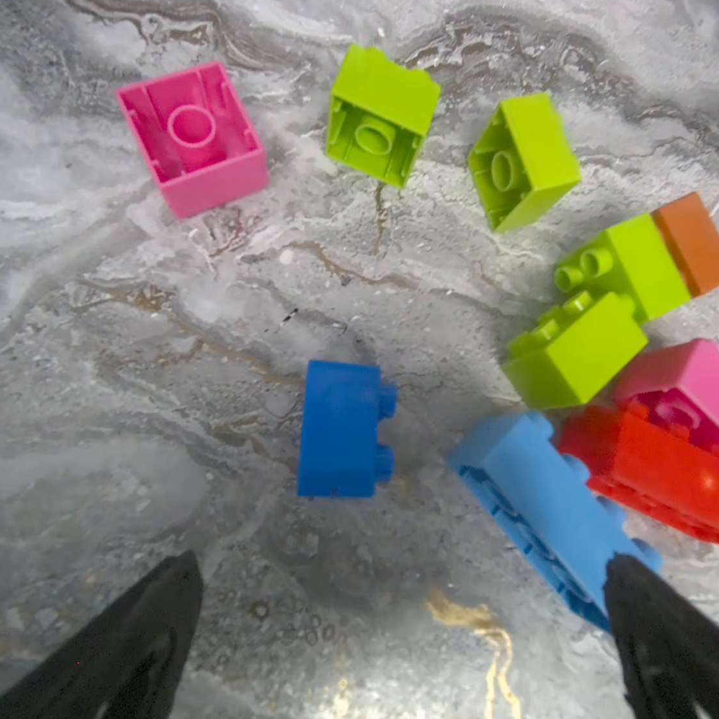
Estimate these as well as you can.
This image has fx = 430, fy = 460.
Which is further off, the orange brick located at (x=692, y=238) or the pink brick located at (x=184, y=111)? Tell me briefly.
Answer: The orange brick, I'd say.
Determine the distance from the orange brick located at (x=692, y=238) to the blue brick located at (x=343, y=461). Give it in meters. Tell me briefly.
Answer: Close to 0.137 m.
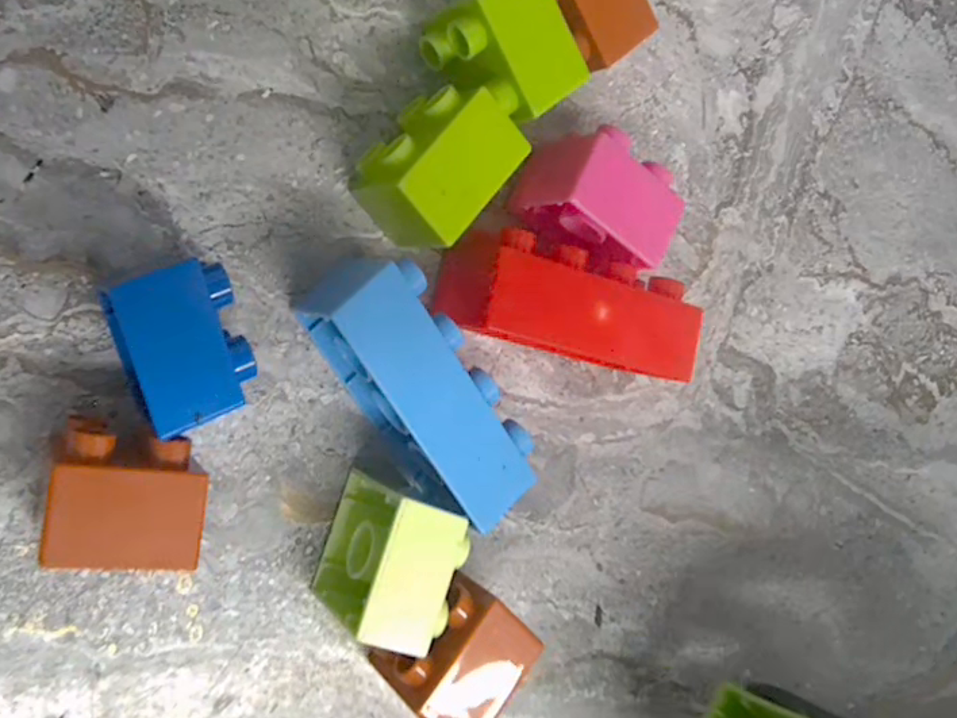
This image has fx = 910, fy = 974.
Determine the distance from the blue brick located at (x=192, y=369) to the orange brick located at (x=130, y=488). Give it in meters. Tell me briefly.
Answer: Close to 0.026 m.
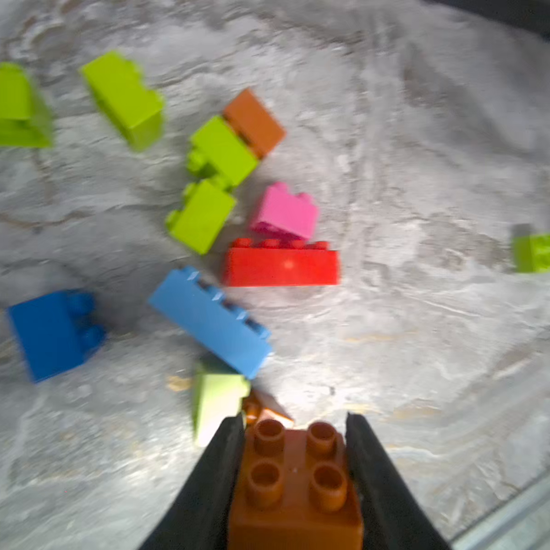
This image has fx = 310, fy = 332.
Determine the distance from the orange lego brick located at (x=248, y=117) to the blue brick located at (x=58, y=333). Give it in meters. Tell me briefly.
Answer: Close to 0.129 m.
